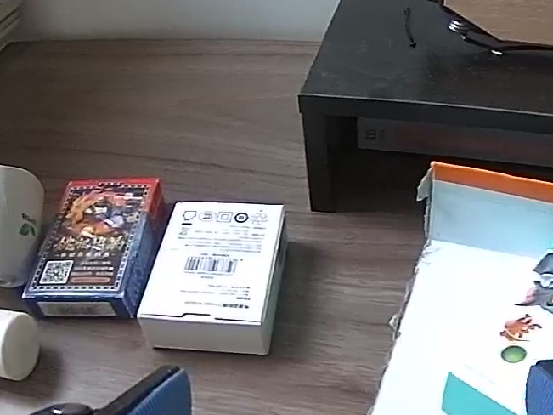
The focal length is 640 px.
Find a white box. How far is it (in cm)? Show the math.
Position in the image: (213, 286)
Opposite edges: (151, 272), (280, 280)
Size in pixels = sqrt((280 - 151)^2 + (280 - 272)^2) = 129 px
Real size ≈ 6.2 cm
Distance = focal length * real size / size in pixels = 640 * 6.2 / 129 = 30.8 cm
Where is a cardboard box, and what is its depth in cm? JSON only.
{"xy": [95, 259], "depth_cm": 30.2}
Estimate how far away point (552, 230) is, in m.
0.30
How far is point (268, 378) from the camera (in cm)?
27.4
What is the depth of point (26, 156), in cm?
40.1
